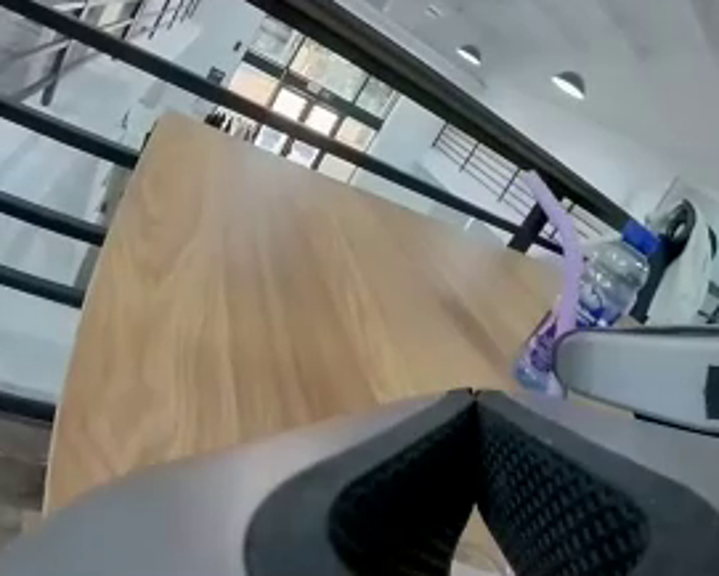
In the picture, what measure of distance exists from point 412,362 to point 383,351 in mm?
29

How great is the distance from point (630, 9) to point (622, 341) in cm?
579.0

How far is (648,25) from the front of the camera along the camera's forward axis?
3.506 m

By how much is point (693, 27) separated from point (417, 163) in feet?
18.039

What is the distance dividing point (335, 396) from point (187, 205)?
0.239 m

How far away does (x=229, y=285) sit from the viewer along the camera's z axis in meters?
0.335

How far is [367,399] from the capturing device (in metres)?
0.303

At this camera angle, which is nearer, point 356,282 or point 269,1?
point 356,282

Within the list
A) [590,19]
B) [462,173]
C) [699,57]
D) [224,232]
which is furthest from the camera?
[462,173]

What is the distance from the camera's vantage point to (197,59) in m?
6.131

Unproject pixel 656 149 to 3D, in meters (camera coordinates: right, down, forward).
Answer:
(4.118, -1.842, 4.363)

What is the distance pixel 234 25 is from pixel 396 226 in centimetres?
718.4

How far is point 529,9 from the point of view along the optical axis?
494.0 cm

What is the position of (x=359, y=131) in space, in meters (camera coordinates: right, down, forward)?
(-0.090, -3.085, 7.674)

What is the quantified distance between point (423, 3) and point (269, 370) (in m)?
7.521

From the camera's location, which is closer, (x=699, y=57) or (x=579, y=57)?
(x=699, y=57)

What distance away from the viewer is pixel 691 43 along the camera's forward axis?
3261mm

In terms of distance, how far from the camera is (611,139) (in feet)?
16.216

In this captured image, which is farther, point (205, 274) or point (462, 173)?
point (462, 173)

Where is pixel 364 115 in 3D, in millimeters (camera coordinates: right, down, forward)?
(-1, -3376, 7528)

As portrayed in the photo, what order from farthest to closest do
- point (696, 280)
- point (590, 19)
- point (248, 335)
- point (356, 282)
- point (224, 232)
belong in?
point (590, 19), point (696, 280), point (356, 282), point (224, 232), point (248, 335)

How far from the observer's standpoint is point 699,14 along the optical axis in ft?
8.872

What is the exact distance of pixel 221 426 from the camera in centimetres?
23.2
